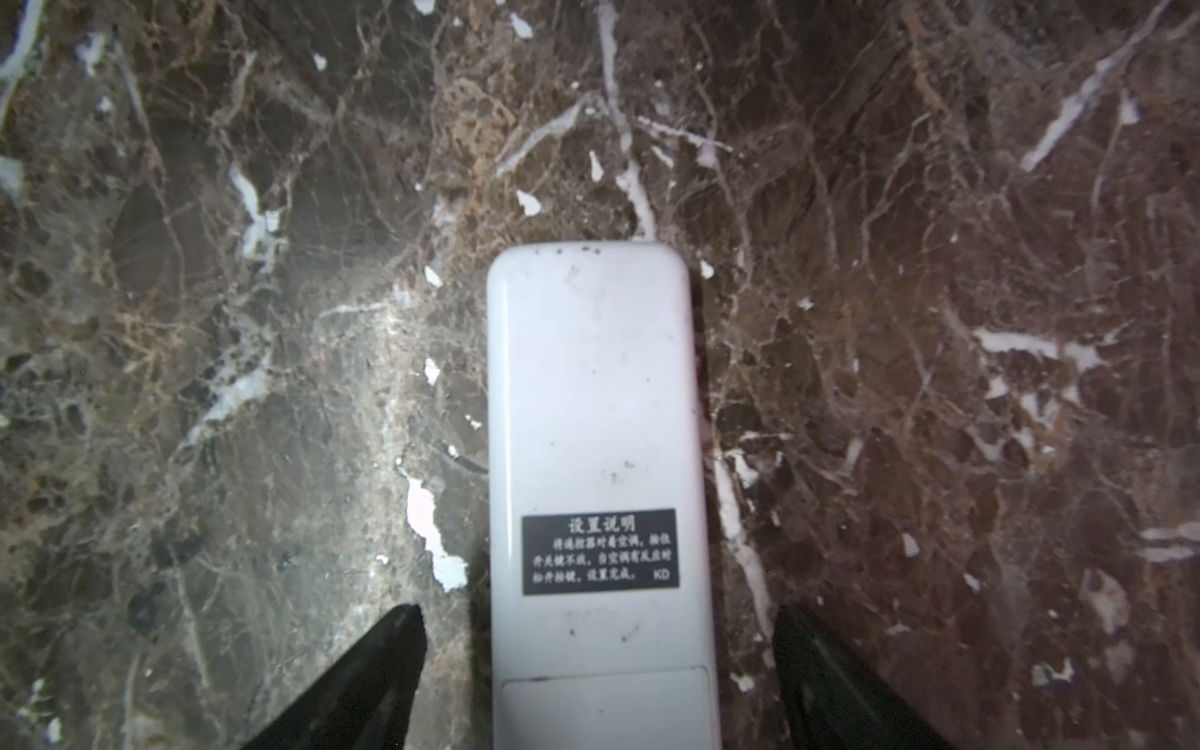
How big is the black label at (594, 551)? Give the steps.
Real span ≈ 3.7 cm
Opposite edges: (522, 555), (677, 548)
Span in pixels = √((677 − 522)² + (555 − 548)²) = 155 px
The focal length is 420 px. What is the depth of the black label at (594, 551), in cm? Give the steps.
Depth = focal length × real span / span in pixels = 420 × 3.7 / 155 = 10.0 cm
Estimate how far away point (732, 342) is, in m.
0.12
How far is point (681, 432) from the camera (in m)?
0.10
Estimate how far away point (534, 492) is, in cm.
10.2
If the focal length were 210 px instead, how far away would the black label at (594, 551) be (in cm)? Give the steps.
Depth = focal length × real span / span in pixels = 210 × 3.7 / 155 = 5.0 cm
